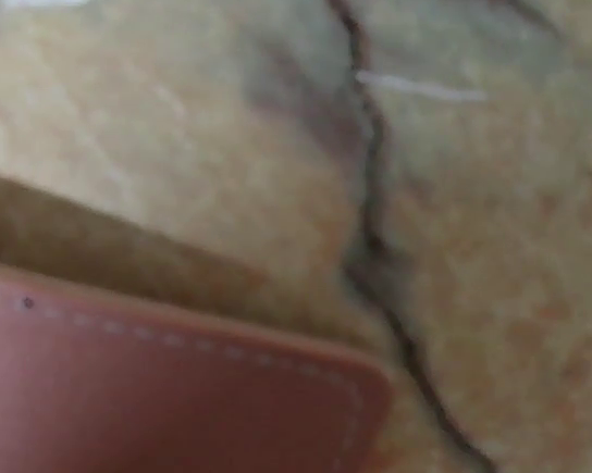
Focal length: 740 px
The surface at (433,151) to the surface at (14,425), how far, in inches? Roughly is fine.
A string stretched from the surface at (433,151) to the surface at (14,425) would measure 2 in.
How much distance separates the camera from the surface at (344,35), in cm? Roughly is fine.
From the viewpoint of this photo, the surface at (344,35) is 7 cm away.
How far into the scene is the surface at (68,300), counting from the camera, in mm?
The distance from the camera to the surface at (68,300) is 67 mm.
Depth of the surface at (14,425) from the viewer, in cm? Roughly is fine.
Seen from the camera, the surface at (14,425) lies at a depth of 7 cm.
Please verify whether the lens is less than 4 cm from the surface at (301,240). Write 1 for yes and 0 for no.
0
